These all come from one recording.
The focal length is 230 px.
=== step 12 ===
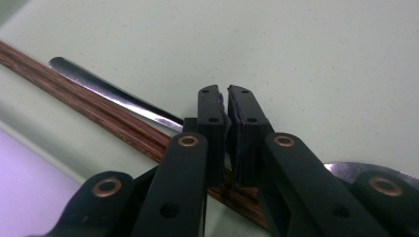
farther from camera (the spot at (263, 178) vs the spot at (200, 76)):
The spot at (200, 76).
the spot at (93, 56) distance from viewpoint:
12.9cm.
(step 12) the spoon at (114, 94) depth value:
11.9cm.
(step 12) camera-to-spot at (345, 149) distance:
11.0cm.
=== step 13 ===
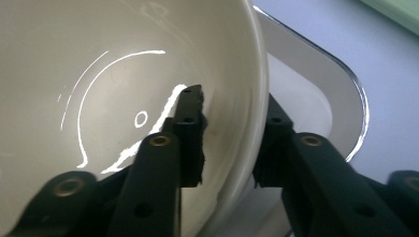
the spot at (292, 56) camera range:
11.7cm.
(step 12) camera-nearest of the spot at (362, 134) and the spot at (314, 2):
The spot at (362, 134).
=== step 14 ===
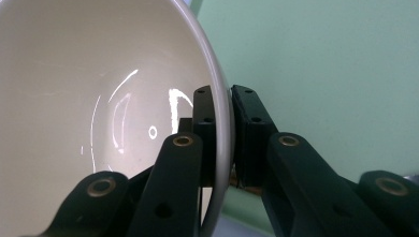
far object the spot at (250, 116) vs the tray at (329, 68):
The tray at (329, 68).
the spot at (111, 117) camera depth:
17.2cm.
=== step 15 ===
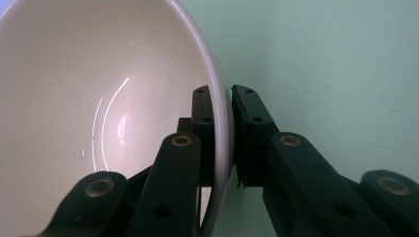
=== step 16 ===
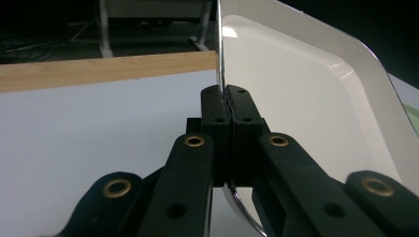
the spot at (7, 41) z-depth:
147.0cm.
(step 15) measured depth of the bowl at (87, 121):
16.5cm.
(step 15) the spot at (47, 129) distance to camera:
16.0cm.
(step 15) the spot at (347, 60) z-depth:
11.7cm.
